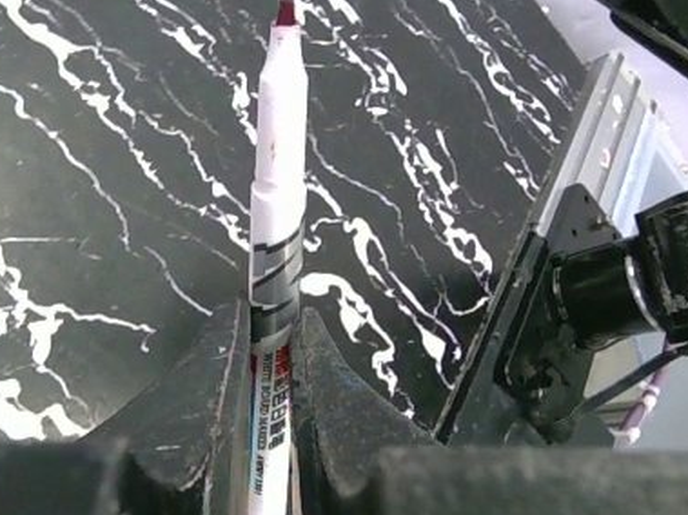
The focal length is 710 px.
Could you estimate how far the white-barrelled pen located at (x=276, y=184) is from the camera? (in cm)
12.5 centimetres

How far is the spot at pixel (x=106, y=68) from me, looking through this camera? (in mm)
316 millimetres

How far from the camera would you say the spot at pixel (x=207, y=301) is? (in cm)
31.9 centimetres

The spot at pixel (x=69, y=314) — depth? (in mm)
276 millimetres

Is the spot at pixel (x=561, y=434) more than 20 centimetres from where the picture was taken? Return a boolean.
True

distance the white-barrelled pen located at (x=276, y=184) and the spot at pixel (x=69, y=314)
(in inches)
7.2 inches

